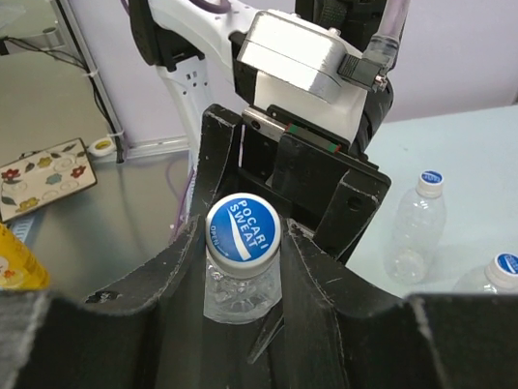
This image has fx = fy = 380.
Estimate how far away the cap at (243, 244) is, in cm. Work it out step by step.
Real size ≈ 3.1 cm
Opposite edges: (243, 193), (243, 278)
Size in pixels = 278 − 193 = 85 px
Distance from the camera = focal length × real size ÷ size in pixels = 380 × 3.1 ÷ 85 = 13.9 cm
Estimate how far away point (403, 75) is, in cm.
89.6
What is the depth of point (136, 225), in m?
0.766
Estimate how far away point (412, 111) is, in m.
0.968
